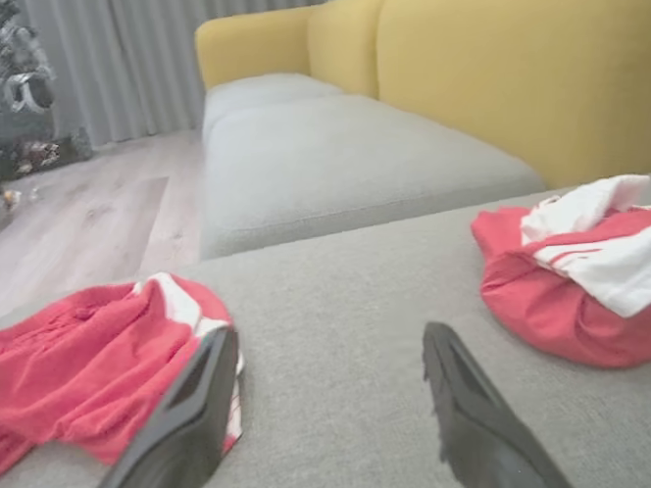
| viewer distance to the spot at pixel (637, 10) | 65.9 centimetres. |
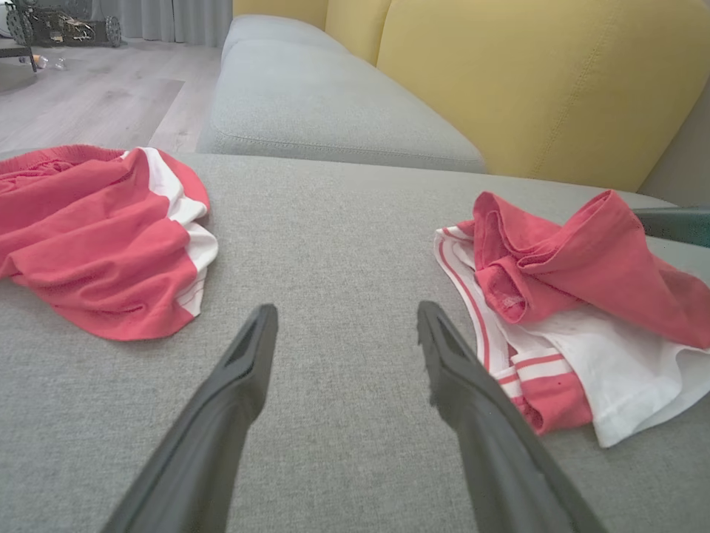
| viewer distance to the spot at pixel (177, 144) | 134.9 centimetres. |
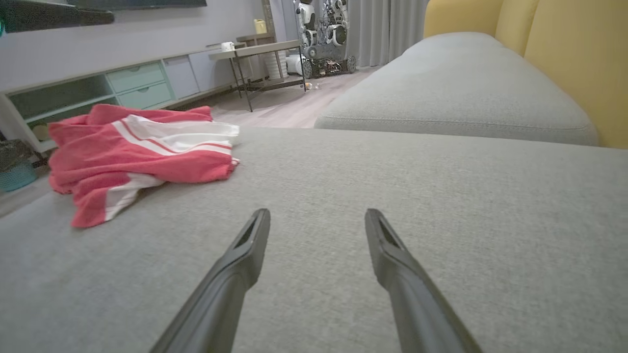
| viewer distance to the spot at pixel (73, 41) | 157.2 centimetres. |
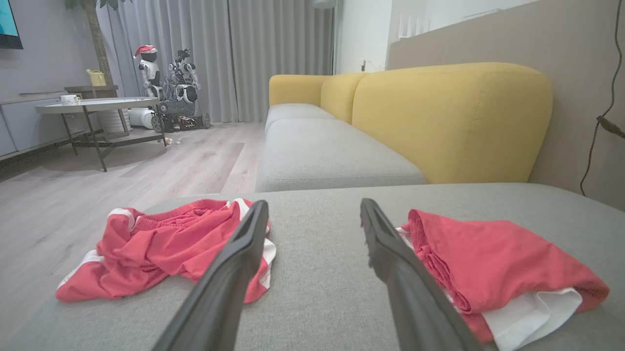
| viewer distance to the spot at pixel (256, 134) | 285.1 centimetres. |
